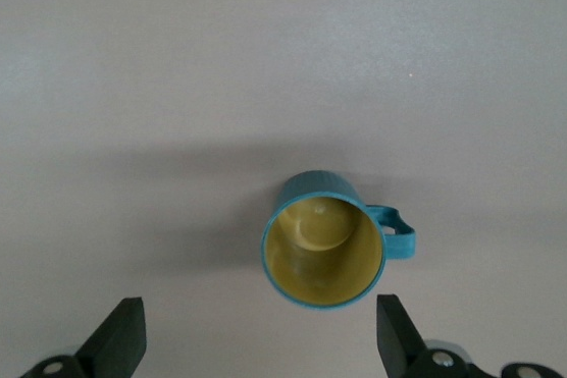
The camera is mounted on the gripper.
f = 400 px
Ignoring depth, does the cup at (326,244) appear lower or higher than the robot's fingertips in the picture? Higher
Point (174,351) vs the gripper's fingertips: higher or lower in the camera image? Lower
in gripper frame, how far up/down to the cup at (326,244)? 3.7 centimetres down
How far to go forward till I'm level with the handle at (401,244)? Around 10.3 centimetres
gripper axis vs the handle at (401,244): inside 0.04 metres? No
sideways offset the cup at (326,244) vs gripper 4.8 centimetres to the right
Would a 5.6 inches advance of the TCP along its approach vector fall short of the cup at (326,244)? Yes
